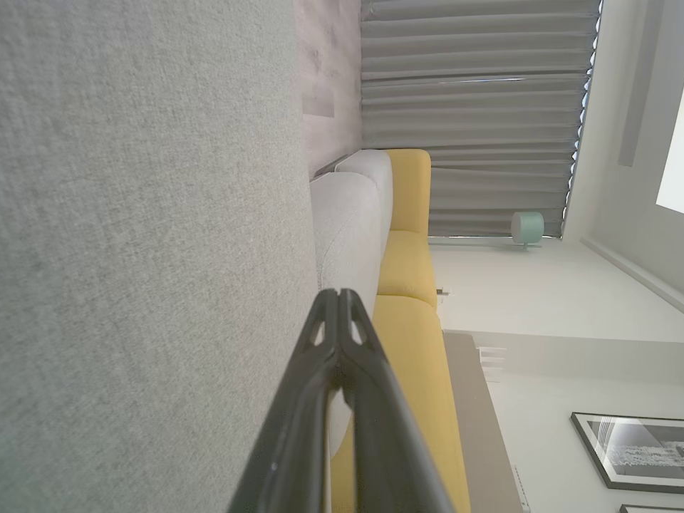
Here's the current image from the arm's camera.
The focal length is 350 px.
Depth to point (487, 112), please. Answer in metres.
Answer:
Roughly 3.29 m.
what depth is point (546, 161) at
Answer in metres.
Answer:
3.32 m.
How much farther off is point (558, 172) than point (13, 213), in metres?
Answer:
Depth difference is 3.24 m.
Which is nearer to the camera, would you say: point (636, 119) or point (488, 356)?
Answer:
Point (488, 356) is nearer.
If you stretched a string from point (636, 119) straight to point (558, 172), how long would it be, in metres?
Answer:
Straight line: 0.69 m.
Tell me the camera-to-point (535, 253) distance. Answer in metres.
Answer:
That's 3.22 m.
